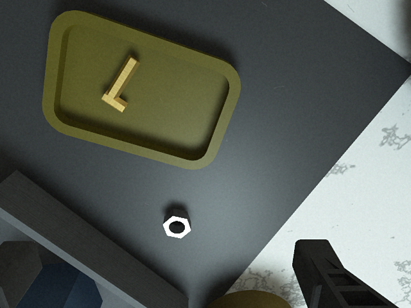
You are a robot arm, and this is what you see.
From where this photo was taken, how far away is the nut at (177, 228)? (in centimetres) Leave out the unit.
23.3
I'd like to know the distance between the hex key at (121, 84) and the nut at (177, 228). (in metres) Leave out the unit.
0.121
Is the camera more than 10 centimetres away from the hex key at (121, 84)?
Yes.
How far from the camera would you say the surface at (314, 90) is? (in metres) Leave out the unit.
0.192
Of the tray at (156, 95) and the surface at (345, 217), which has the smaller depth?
tray at (156, 95)
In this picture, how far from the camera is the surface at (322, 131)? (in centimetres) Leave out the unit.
20.5
